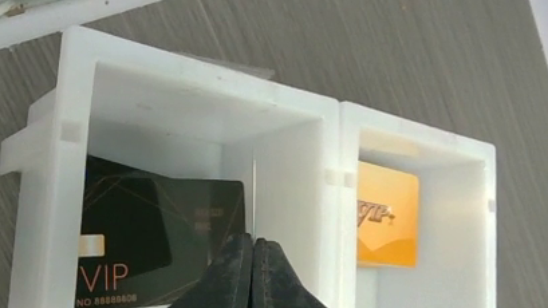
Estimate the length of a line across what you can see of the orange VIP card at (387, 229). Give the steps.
True size ≈ 5.3 cm
Edges: (387, 169), (387, 264)
Apparent size = 264 - 169 = 95 px
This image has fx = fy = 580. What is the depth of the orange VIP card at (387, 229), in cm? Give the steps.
Depth = focal length * true size / apparent size = 580 * 5.3 / 95 = 32.4 cm
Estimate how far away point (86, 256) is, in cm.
22.5
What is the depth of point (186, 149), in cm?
28.4
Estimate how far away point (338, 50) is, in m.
0.366
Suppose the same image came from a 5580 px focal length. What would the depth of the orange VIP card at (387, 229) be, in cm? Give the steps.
Depth = focal length * true size / apparent size = 5580 * 5.3 / 95 = 311.3 cm
